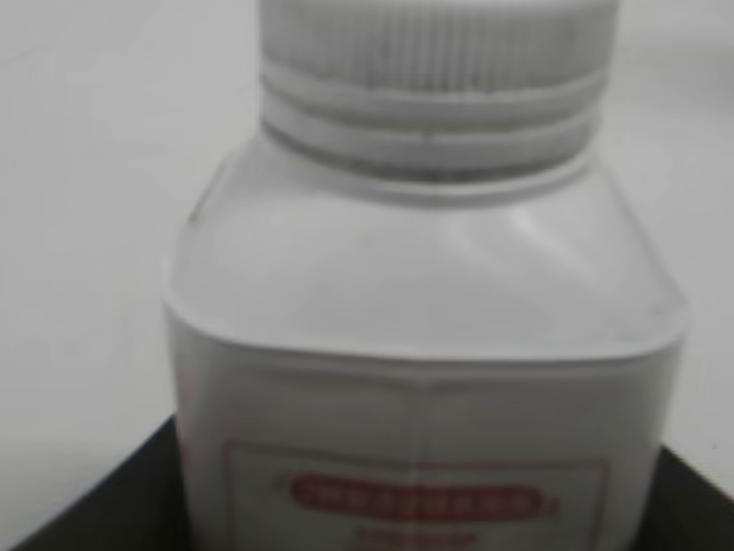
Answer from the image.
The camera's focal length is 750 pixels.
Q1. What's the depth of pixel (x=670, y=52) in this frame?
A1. 41.3 cm

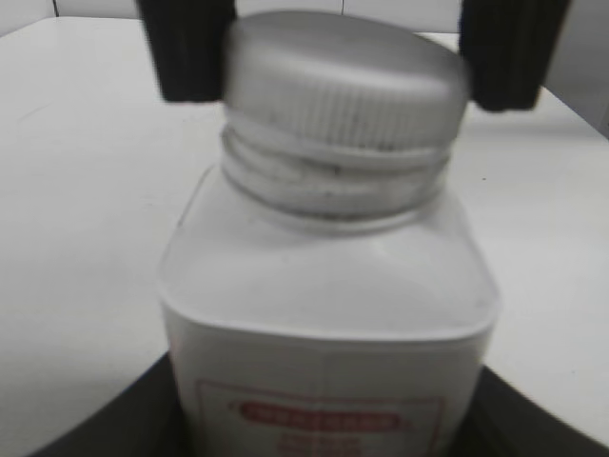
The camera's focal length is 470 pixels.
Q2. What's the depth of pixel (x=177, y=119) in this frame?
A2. 36.3 cm

